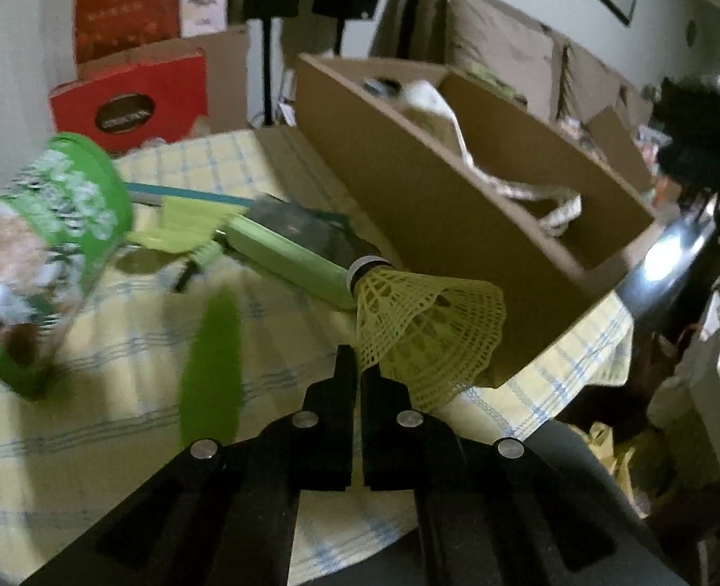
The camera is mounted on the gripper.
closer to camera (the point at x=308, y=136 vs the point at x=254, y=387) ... The point at x=254, y=387
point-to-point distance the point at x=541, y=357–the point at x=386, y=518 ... 14.5 centimeters
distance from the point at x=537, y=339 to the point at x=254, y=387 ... 14.2 centimeters
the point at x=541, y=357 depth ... 19.6 centimeters
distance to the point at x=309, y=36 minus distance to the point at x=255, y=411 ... 59.0 centimeters
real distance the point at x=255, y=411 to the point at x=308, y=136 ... 27.9 centimeters
